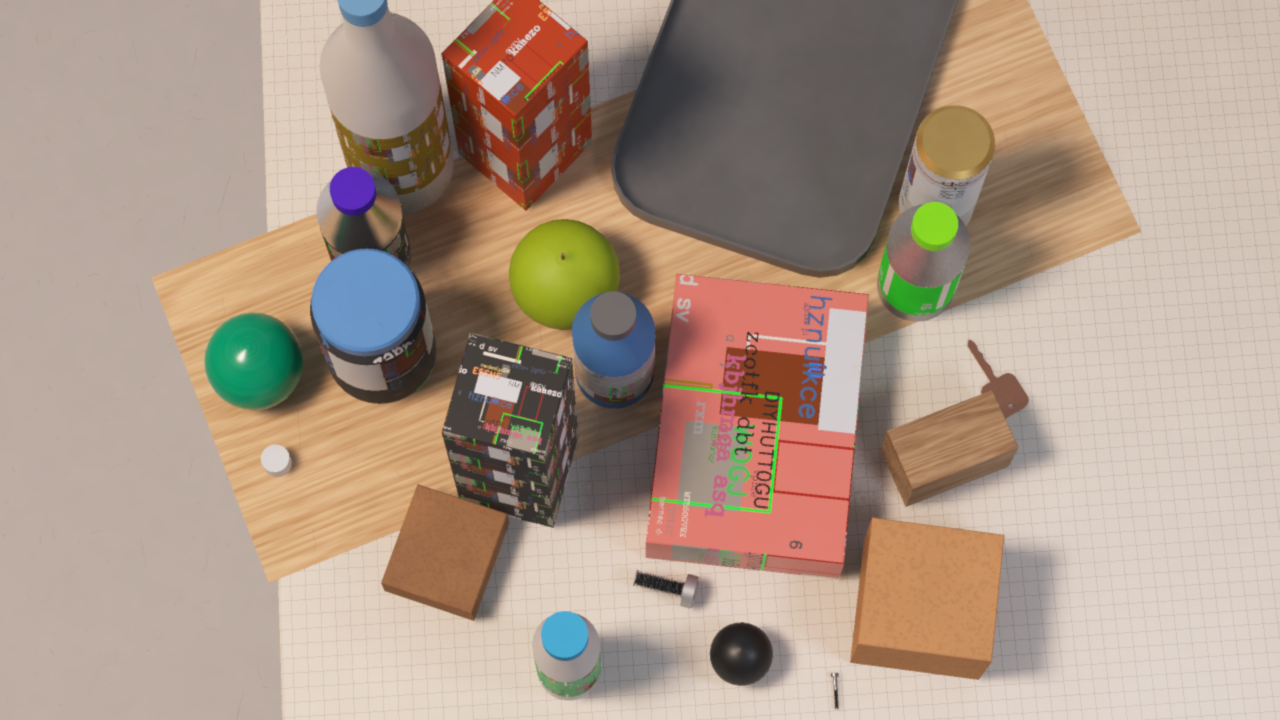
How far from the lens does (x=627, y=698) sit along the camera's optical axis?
6.141 feet

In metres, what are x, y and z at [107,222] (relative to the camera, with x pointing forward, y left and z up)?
(2.938, 0.567, 0.146)

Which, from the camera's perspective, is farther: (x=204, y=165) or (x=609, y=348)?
(x=204, y=165)

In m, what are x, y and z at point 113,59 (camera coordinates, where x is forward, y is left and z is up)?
(2.990, 0.570, 0.326)

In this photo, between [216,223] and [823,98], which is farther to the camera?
[216,223]

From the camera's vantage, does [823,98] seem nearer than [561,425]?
No

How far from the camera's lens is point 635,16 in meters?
2.01

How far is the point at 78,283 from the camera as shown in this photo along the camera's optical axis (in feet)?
9.57

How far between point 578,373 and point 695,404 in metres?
0.09

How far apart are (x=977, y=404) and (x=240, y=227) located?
4.131ft

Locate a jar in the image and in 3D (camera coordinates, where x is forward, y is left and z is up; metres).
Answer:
[373, 326], at (1.812, 0.175, 0.022)

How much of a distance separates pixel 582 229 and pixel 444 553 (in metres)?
0.24

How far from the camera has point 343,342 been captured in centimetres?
180.9

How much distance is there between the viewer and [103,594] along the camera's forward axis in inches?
111.23

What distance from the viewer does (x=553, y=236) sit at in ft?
6.21

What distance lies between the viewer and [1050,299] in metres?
1.95

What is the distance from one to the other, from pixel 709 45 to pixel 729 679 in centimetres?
46.8

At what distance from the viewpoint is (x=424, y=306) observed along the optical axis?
1.84m
